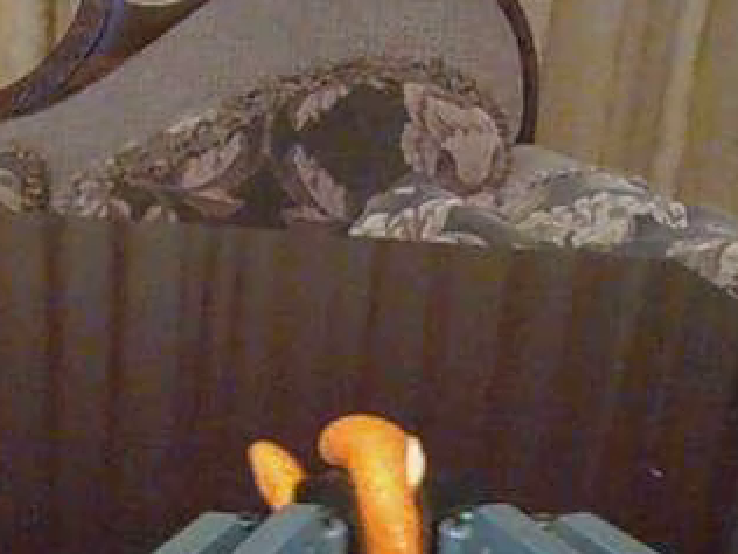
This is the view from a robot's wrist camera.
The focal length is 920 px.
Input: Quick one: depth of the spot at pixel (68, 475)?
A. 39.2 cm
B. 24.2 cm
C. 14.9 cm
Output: B
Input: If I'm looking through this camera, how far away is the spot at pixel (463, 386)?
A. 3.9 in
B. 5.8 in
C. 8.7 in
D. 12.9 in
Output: D
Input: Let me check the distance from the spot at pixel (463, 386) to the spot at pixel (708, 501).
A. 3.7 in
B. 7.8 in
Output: A
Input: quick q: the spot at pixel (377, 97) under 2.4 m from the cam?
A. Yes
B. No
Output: A
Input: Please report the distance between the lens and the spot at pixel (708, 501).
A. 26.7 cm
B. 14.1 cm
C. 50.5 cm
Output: A
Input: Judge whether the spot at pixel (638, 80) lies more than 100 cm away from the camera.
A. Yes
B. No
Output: A
